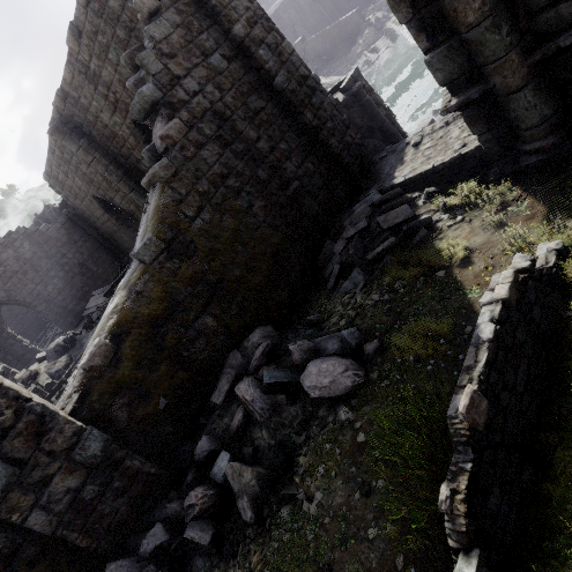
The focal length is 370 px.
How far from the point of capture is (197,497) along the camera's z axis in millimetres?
5292

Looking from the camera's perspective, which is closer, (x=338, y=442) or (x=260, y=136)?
(x=338, y=442)

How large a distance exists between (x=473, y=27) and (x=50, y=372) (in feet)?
55.0

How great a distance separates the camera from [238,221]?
814 centimetres

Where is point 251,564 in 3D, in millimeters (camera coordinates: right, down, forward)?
(-431, 3407, 4707)

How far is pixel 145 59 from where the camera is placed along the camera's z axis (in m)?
7.25

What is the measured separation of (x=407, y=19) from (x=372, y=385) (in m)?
5.87

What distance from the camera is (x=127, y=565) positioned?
17.5 ft

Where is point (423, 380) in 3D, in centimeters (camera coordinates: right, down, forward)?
(178, 122, 492)

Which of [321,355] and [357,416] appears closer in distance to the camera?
[357,416]

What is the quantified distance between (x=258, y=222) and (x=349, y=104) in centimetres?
537

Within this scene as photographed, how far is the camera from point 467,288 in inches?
226

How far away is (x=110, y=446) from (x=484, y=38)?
8.49 metres

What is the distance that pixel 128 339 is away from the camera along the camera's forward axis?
645 centimetres

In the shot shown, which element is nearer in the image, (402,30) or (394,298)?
(394,298)

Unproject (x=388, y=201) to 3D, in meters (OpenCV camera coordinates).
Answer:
(2.43, -2.02, 8.74)

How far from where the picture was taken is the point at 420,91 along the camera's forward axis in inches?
882

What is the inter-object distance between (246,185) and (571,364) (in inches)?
266

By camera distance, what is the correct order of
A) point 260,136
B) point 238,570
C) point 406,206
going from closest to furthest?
point 238,570, point 406,206, point 260,136

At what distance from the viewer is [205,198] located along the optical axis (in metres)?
7.76

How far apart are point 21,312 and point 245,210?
29.5 metres

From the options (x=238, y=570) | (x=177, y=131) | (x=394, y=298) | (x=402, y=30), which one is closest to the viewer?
(x=238, y=570)

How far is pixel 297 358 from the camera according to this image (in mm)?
6233
